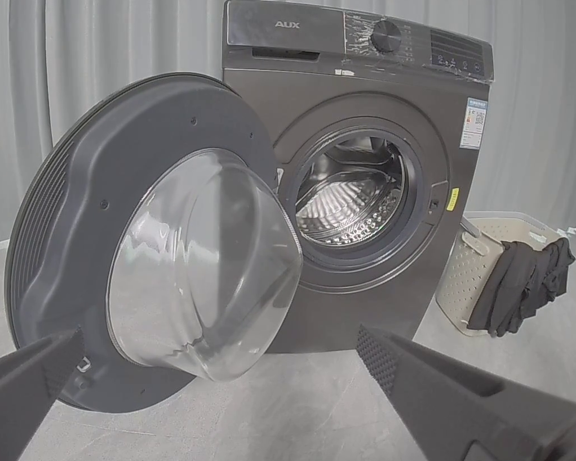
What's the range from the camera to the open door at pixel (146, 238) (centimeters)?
24.6 centimeters or so.

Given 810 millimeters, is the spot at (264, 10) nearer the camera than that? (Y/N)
Y

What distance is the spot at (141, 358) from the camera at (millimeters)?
284 millimeters.

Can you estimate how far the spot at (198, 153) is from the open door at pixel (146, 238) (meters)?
About 0.109 meters apart.

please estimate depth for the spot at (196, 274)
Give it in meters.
The depth is 0.278 meters.

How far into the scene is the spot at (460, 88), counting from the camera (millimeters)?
The spot at (460, 88) sits about 550 millimeters away.

